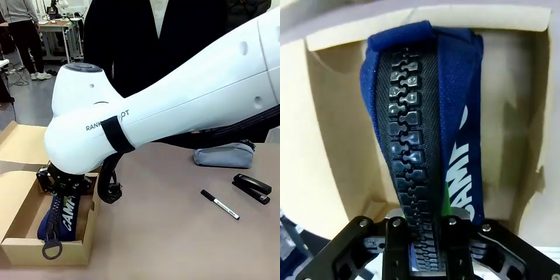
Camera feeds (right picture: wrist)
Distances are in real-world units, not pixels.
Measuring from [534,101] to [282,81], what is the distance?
24.4 cm

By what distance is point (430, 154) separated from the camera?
0.086 m

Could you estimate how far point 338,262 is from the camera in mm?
83

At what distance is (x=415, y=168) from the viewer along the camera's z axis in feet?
0.288

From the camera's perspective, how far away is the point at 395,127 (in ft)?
0.280

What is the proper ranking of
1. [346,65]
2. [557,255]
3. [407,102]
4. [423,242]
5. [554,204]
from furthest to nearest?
1. [557,255]
2. [554,204]
3. [346,65]
4. [423,242]
5. [407,102]

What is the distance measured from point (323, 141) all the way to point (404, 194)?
0.423ft

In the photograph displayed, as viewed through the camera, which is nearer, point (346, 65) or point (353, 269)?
point (353, 269)

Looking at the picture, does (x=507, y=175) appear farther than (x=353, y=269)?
Yes

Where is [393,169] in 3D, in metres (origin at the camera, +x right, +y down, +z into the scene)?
(-0.011, 0.013, 0.091)

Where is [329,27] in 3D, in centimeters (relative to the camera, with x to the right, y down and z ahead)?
(-11.6, -14.5, 22.9)

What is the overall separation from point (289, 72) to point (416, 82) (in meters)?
0.153

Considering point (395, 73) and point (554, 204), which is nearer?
point (395, 73)

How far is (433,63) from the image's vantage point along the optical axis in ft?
0.271

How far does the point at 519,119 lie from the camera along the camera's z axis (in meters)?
0.203

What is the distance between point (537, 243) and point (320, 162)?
0.318m

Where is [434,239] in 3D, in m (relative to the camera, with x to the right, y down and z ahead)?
(0.008, 0.052, 0.103)

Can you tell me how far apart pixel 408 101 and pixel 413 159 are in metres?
0.024

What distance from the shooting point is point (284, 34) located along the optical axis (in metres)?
0.254

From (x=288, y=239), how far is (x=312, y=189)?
2.294 m

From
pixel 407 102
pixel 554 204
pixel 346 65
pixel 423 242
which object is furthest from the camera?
pixel 554 204

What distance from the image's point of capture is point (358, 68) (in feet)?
0.732

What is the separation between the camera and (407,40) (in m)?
0.087
